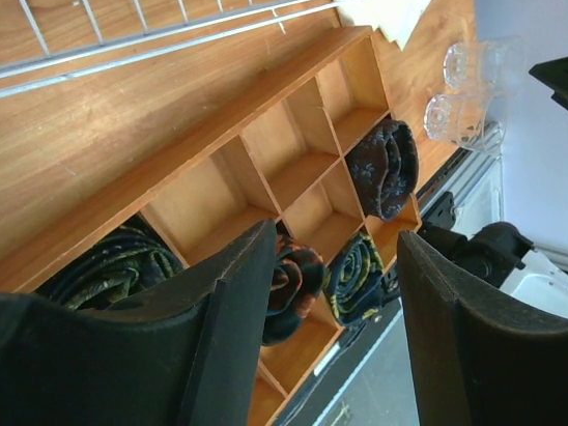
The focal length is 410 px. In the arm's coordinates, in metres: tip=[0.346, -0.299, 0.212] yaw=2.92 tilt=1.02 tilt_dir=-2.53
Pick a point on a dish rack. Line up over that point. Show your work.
Dish rack: pixel (96, 0)
Spot straight below the gripper: (144, 169)
Gap right in the image ≈ -0.014 m
Gap up in the image ≈ 0.107 m
Image right, in the arm's axes = (cos(yaw), sin(yaw)) = (cos(2.92), sin(2.92)) = (-0.976, 0.220)
Image up, in the arm's axes = (-sin(yaw), cos(yaw)) = (-0.220, -0.976)
Move = gap right × image right + gap up × image up = -0.014 × (-0.976, 0.220) + 0.107 × (-0.220, -0.976) = (-0.010, -0.108) m
New position = tip + move = (0.346, -0.299) + (-0.010, -0.108) = (0.336, -0.407) m
Length of the move = √((-0.010)² + (-0.108)²) = 0.108 m
Lined up to begin with (within 0.02 m)? 0.108 ≥ 0.02, so no
